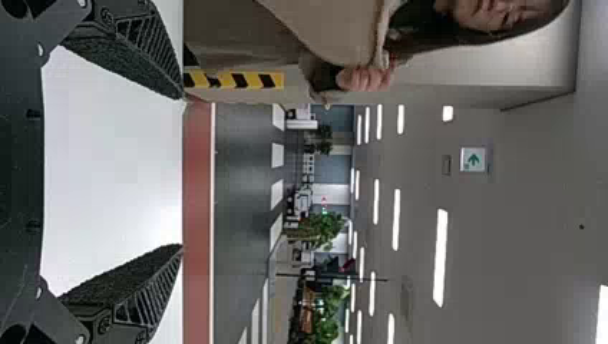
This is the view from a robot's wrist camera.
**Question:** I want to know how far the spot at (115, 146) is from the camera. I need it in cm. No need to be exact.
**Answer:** 43 centimeters.

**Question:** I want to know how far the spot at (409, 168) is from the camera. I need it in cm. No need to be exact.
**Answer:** 573 centimeters.

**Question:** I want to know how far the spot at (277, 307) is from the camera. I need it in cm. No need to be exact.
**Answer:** 733 centimeters.

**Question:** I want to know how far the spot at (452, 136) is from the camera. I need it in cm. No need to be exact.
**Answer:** 387 centimeters.

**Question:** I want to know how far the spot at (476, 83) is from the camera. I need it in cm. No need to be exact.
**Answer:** 201 centimeters.

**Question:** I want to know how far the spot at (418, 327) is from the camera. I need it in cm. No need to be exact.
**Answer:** 487 centimeters.

